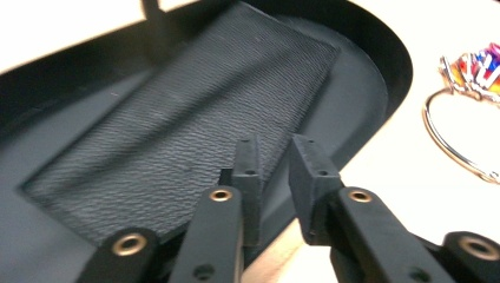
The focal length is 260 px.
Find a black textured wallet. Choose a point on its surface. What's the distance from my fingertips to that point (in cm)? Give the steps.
Where the fingertips would meet: pixel (271, 158), depth ≈ 11.4 cm
Black textured wallet: pixel (127, 179), depth ≈ 12.9 cm
Forward = object depth − fingertip depth = 12.9 − 11.4 = 1.5 cm
Right of the fingertips ≈ -7.1 cm
Down from the fingertips ≈ 1.2 cm
Straight-line distance = √(forward² + right² + down²) = √(1.5² + (-7.1)² + 1.2²) = 7.4 cm
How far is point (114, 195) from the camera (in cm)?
12.5
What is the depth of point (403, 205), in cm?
14.8
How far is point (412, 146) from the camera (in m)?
0.173
